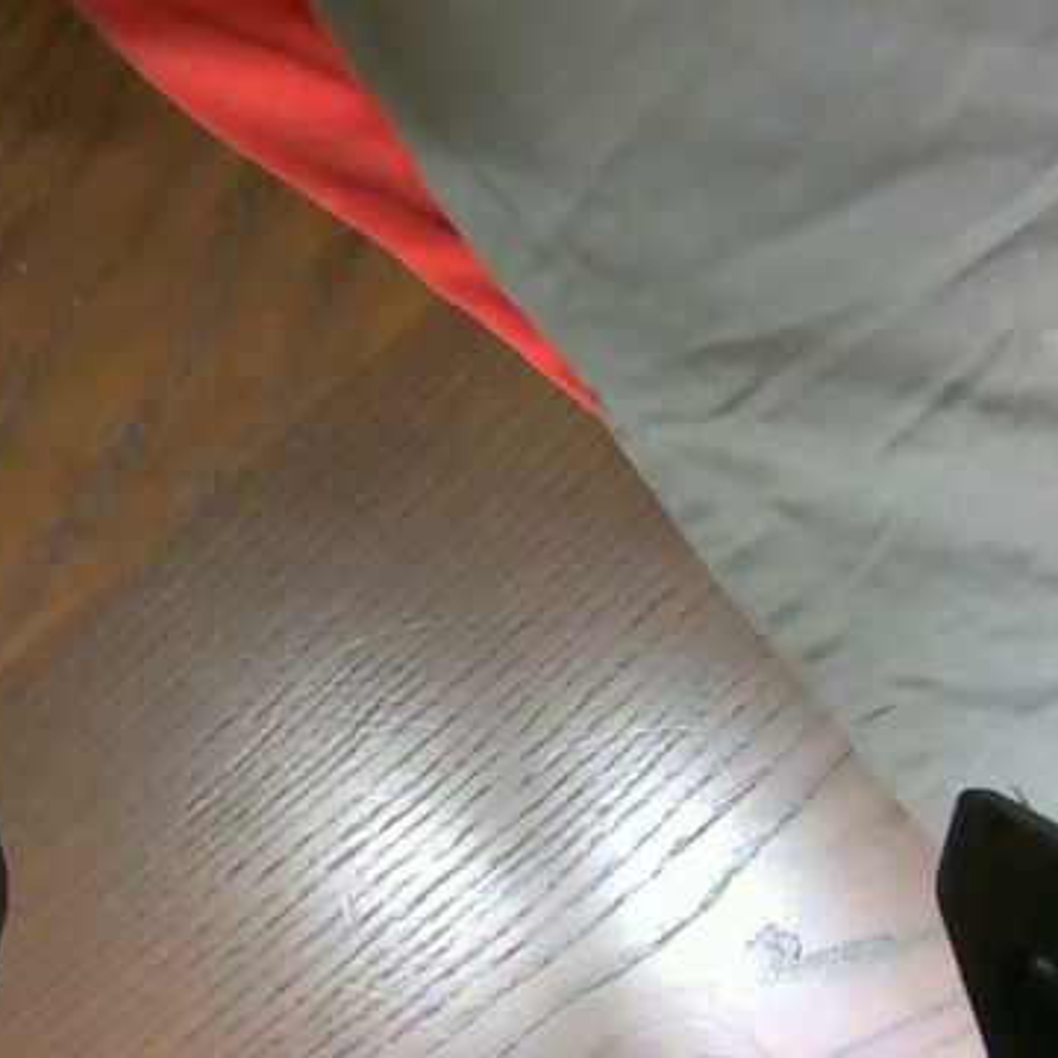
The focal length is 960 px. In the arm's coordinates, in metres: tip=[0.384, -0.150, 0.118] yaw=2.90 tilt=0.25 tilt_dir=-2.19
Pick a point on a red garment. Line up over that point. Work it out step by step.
Red garment: pixel (242, 57)
Spot straight below the gripper: (415, 571)
Offset right in the picture ≈ -0.033 m
Offset up in the picture ≈ 0.106 m
Picture right, in the arm's axes = (cos(yaw), sin(yaw)) = (cos(2.90), sin(2.90)) = (-0.971, 0.239)
Picture up, in the arm's axes = (-sin(yaw), cos(yaw)) = (-0.239, -0.971)
Move = offset right × picture right + offset up × picture up = -0.033 × (-0.971, 0.239) + 0.106 × (-0.239, -0.971) = (0.007, -0.111) m
Goal = tip + move = (0.384, -0.150) + (0.007, -0.111) = (0.391, -0.261) m
Distance to move = √(0.007² + (-0.111)²) = 0.111 m
Lined up to begin with (within 0.02 m)? 0.111 ≥ 0.02, so no
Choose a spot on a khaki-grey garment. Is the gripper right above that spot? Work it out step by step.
Khaki-grey garment: pixel (953, 260)
Spot straight below the gripper: (415, 571)
Offset right in the picture ≈ 0.109 m
Offset up in the picture ≈ 0.069 m
Picture right, in the arm's axes = (cos(yaw), sin(yaw)) = (cos(2.90), sin(2.90)) = (-0.971, 0.239)
Picture up, in the arm's axes = (-sin(yaw), cos(yaw)) = (-0.239, -0.971)
Move = offset right × picture right + offset up × picture up = 0.109 × (-0.971, 0.239) + 0.069 × (-0.239, -0.971) = (-0.122, -0.041) m
Goal = tip + move = (0.384, -0.150) + (-0.122, -0.041) = (0.262, -0.191) m
Distance to move = √((-0.122)² + (-0.041)²) = 0.129 m
Lined up (within 0.02 m)? 0.129 ≥ 0.02, so no
